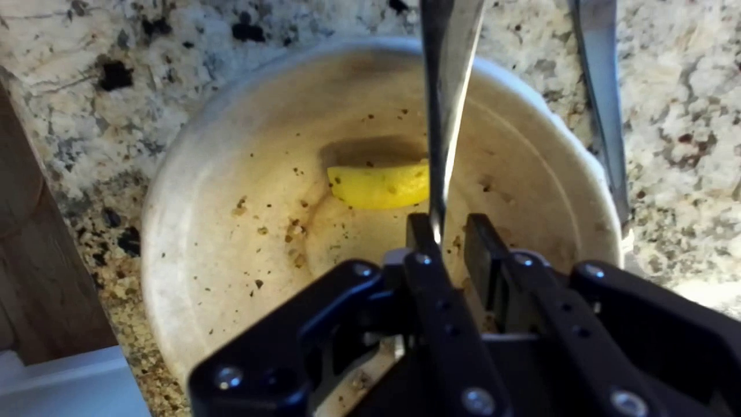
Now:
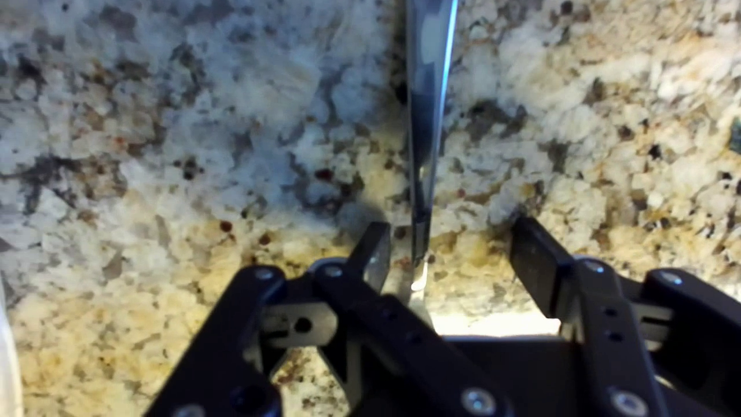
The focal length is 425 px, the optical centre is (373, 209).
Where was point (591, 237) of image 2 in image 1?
out of view
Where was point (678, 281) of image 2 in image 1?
on the gripper
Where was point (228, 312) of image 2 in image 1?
on the gripper
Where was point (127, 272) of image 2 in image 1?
hidden
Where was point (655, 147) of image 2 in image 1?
out of view
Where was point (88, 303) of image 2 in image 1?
hidden
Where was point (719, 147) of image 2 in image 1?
out of view
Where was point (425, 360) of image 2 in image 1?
on the gripper
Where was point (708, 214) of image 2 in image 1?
out of view
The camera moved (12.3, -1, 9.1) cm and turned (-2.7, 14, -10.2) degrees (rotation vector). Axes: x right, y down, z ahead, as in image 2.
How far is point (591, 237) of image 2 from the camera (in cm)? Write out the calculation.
Match in image 1: out of view, so can't triangulate
Depth ≈ 17.3 cm
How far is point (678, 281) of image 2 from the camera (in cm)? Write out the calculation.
Match in image 1: it moves with the camera, so can't triangulate
Depth ≈ 11.5 cm
